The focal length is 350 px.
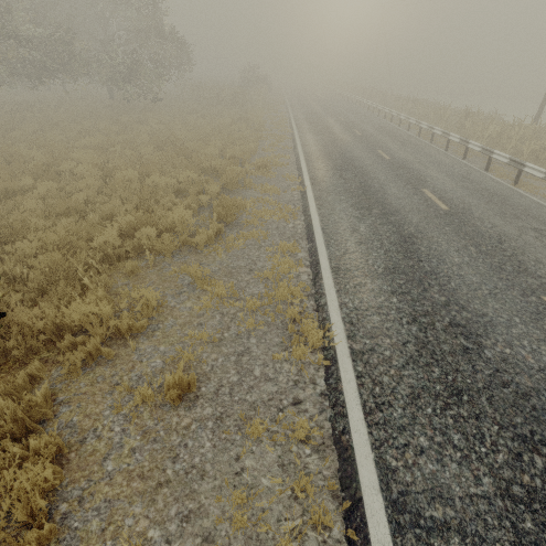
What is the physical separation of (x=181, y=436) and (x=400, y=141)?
1852 cm

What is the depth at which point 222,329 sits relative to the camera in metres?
5.34

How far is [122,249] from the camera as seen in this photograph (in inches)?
278

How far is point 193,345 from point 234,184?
6.91 m

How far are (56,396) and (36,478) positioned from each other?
1.48 meters

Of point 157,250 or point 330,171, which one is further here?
point 330,171

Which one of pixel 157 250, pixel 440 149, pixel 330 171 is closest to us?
pixel 157 250

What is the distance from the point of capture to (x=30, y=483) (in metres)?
2.99

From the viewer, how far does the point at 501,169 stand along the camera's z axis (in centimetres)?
1476

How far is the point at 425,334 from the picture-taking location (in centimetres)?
506

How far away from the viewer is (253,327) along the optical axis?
5.41m

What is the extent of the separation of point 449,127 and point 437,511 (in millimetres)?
24629

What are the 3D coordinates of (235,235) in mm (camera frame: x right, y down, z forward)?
(-861, -887, 8116)

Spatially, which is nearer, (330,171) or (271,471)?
(271,471)

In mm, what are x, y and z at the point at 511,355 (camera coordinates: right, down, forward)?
(3159, 1082, 4703)

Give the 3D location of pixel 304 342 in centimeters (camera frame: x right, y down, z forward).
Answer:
(46, 98, 514)

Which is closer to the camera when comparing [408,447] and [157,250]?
[408,447]

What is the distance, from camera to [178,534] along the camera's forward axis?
313cm

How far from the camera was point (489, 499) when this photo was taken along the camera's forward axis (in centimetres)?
323

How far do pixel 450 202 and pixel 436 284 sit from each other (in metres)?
4.89

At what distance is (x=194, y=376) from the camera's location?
163 inches

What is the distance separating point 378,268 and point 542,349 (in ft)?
8.89

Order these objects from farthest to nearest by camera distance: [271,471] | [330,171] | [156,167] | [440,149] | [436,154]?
[440,149] > [436,154] > [330,171] > [156,167] > [271,471]
